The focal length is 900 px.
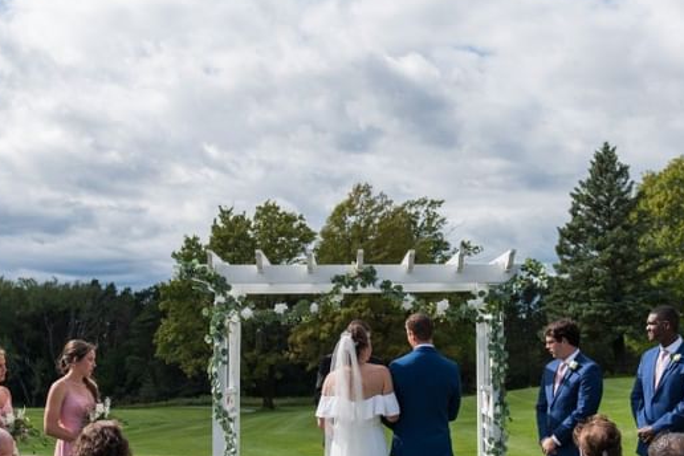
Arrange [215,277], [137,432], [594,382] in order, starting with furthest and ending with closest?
[137,432]
[215,277]
[594,382]

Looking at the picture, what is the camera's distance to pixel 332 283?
27.8 ft

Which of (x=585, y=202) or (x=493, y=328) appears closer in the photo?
(x=493, y=328)

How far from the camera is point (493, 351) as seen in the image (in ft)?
28.9

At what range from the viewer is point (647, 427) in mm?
6699

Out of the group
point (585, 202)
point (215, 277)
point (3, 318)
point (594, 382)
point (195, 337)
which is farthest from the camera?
point (3, 318)

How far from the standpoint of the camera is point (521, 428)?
75.8ft

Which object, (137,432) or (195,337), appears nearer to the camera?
(137,432)

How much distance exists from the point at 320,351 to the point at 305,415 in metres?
2.56

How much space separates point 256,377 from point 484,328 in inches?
1019

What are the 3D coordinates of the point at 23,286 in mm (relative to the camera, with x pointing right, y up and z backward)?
(-20147, -3758, -57184)

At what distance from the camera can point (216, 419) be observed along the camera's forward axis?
8374 mm

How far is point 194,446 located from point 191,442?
110cm

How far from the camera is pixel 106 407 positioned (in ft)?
22.4

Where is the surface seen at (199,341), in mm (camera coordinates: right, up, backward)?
(-5291, -4220, -33361)

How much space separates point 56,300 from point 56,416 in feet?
164

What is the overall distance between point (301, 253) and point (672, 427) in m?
27.7

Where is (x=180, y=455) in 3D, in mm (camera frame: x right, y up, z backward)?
(-3514, -4963, -19463)

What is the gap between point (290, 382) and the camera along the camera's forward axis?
42241 millimetres

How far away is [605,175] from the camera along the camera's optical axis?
4207 centimetres

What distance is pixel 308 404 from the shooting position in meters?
37.8

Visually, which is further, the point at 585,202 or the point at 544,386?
the point at 585,202

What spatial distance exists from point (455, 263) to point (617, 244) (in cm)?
3299
